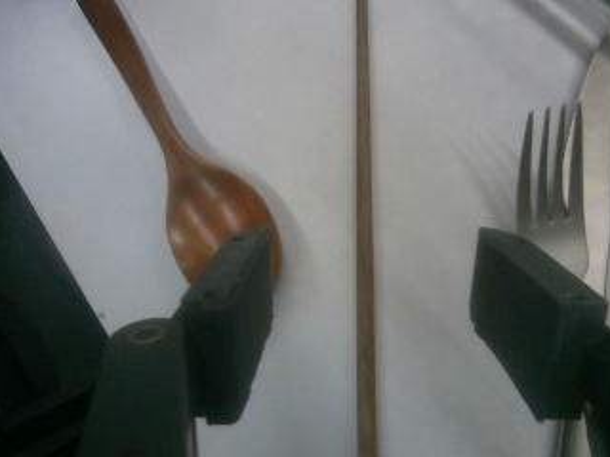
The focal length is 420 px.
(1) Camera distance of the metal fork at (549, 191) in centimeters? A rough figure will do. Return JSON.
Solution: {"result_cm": 15}
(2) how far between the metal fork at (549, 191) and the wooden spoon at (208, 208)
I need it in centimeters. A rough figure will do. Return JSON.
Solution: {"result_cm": 13}
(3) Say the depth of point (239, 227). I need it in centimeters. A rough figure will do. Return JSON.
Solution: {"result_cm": 16}
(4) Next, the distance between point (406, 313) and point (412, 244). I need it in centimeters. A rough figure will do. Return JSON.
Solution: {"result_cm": 3}
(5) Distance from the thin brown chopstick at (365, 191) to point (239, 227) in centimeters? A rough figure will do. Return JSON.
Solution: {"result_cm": 5}
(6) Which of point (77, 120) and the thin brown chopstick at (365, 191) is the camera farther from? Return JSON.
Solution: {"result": "point (77, 120)"}
